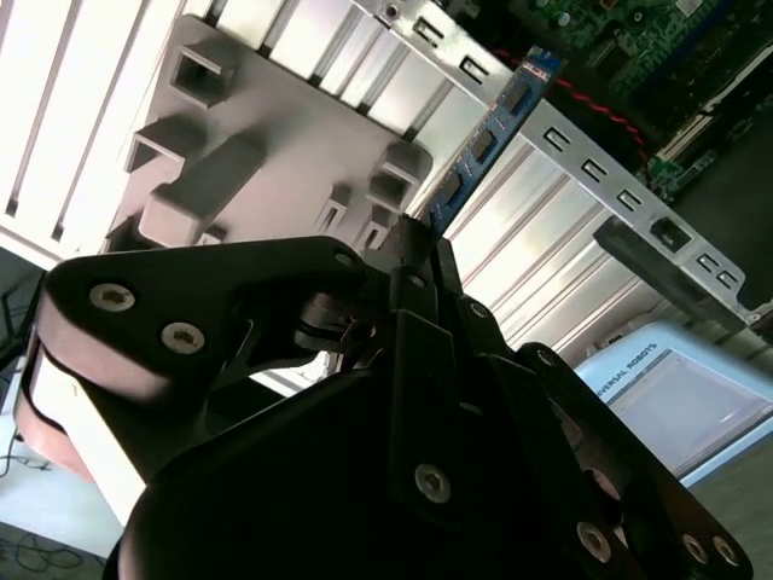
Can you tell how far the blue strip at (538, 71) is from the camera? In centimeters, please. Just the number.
13.9
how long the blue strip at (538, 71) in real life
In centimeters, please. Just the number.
6.2
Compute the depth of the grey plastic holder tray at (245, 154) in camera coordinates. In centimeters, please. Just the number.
35.2
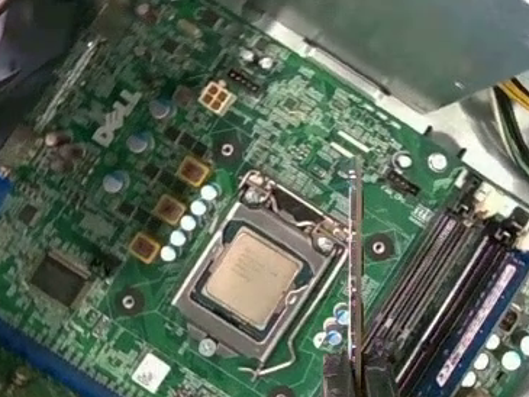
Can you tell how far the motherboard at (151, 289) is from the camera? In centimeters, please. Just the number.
23.9
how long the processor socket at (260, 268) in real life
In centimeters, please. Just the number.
6.9
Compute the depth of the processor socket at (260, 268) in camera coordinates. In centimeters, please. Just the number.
23.3
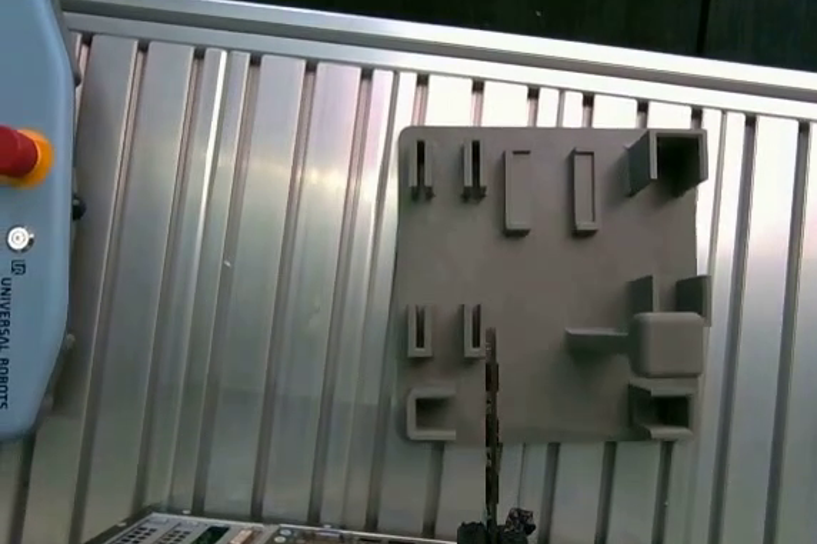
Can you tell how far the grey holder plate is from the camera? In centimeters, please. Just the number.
38.9
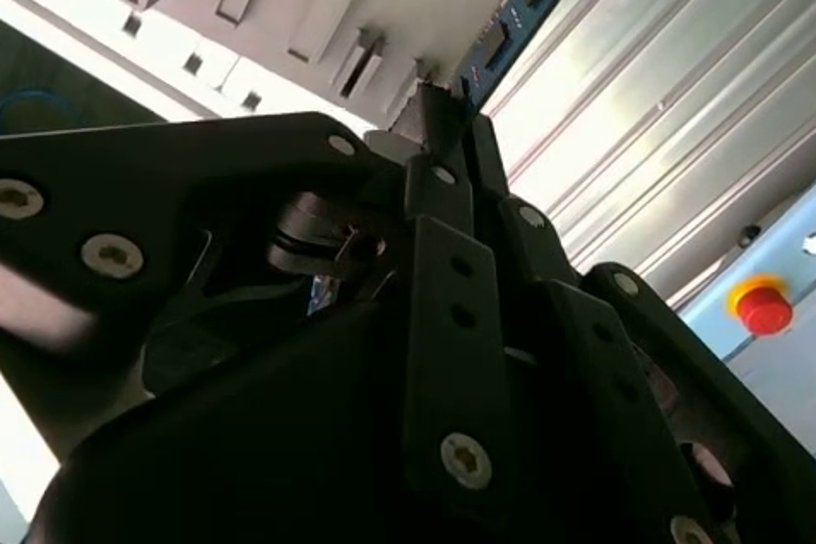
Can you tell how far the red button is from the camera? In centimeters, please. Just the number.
39.7
